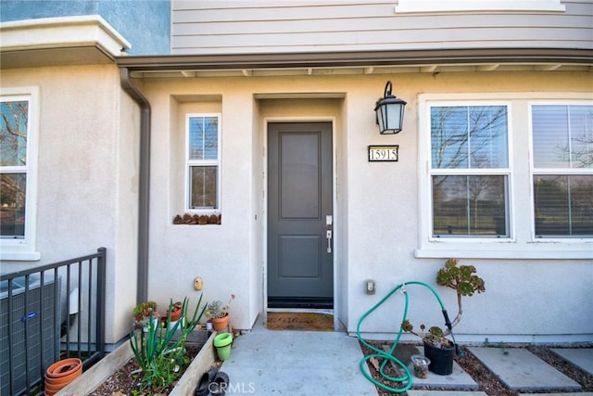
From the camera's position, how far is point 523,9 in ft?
9.68

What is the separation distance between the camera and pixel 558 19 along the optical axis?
2957mm

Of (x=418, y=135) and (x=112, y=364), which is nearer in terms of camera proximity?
(x=112, y=364)

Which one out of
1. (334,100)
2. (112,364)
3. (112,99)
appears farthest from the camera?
(334,100)

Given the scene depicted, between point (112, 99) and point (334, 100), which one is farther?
point (334, 100)

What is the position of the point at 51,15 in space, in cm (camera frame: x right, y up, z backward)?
(-210, 157, -226)

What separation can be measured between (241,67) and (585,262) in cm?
395

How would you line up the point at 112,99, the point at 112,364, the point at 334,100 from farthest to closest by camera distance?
the point at 334,100, the point at 112,99, the point at 112,364

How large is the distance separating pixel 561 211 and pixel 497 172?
0.80 meters

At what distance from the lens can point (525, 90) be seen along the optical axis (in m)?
2.76

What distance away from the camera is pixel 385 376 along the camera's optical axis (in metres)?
2.15

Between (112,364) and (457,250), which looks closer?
(112,364)

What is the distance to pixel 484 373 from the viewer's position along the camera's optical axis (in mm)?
2266

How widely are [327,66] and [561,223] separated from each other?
2.92 meters

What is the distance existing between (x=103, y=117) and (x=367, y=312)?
320 centimetres

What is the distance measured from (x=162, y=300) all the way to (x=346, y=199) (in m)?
2.27

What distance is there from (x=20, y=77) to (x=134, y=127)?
1101 mm

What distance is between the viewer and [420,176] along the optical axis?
2.77 m

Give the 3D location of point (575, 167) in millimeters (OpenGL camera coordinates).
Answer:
(2927, 320, -2760)

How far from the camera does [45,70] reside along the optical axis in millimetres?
2535

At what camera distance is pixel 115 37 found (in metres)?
2.34

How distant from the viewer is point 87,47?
225 cm

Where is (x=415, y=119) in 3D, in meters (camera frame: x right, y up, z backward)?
(1.27, 0.84, -2.80)
